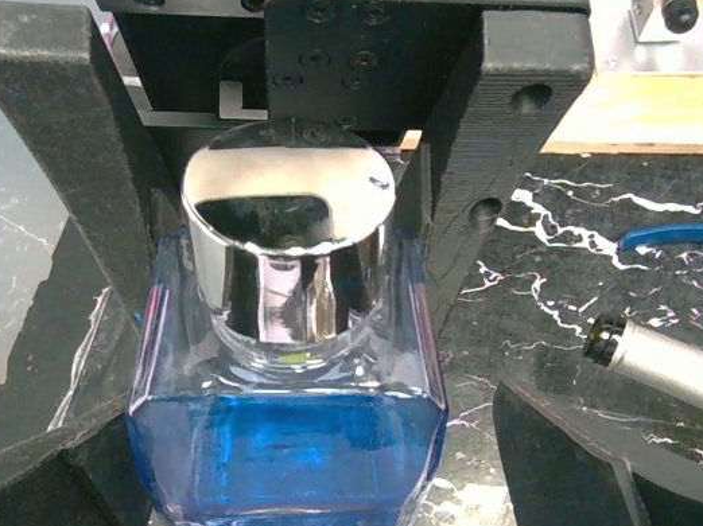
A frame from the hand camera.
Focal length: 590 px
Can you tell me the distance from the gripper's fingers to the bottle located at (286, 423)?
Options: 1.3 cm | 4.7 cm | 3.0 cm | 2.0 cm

4.7 cm

